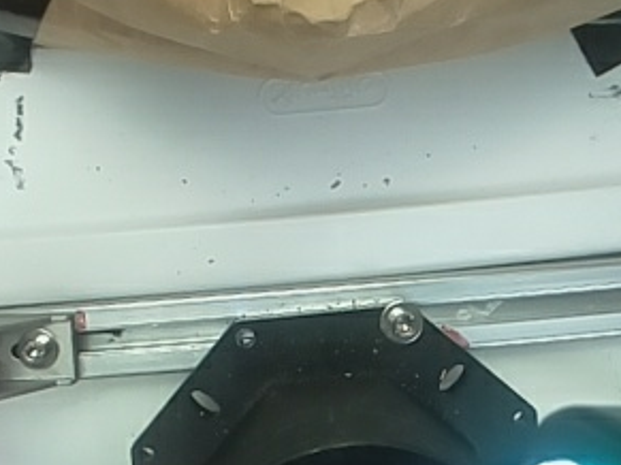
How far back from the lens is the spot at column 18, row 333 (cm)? 28.4 cm
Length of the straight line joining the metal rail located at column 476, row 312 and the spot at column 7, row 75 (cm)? 21.8 cm
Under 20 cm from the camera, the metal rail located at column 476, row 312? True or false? False
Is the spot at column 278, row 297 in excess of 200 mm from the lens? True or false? True
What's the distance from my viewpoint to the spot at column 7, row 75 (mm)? 280 mm
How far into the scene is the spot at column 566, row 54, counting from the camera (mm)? 288 mm
